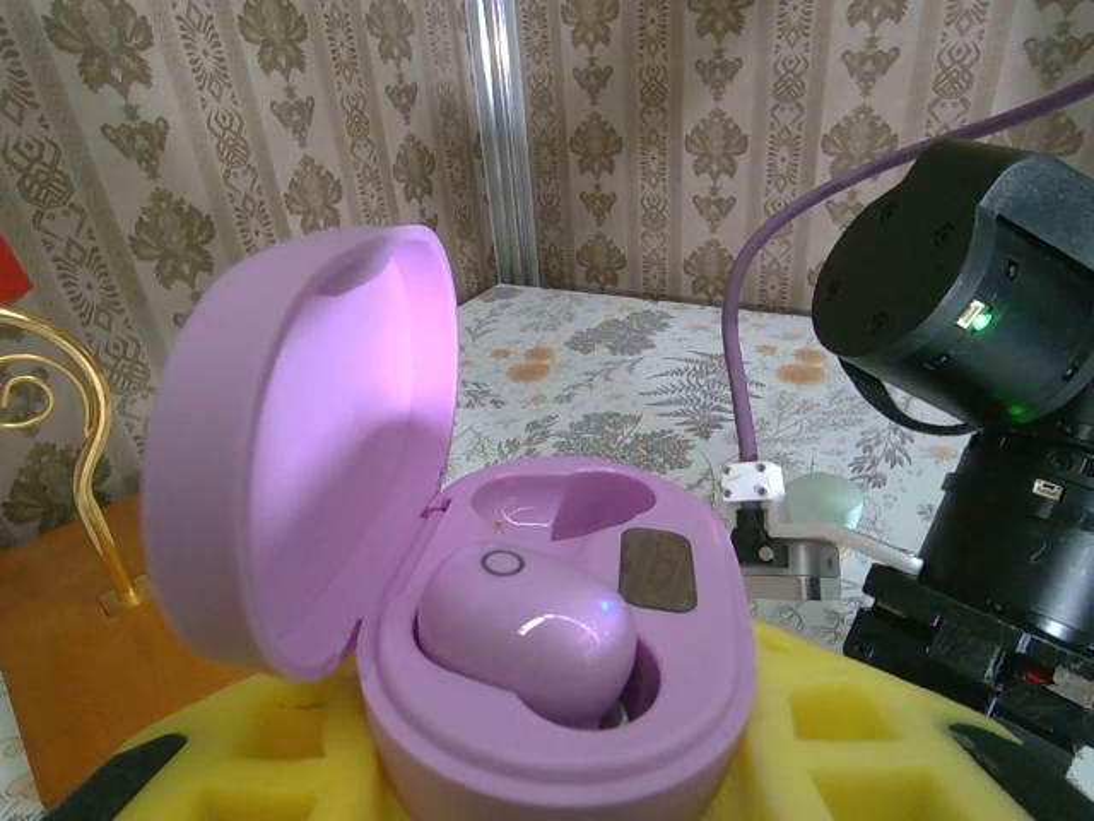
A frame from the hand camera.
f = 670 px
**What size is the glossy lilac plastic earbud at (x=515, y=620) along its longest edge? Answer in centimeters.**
2 cm.

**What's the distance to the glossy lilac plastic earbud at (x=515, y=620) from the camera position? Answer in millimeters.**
Close to 59 mm.

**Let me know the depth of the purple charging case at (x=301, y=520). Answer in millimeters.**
About 69 mm from the camera.

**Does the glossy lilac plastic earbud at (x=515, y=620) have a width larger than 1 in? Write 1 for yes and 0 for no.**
0

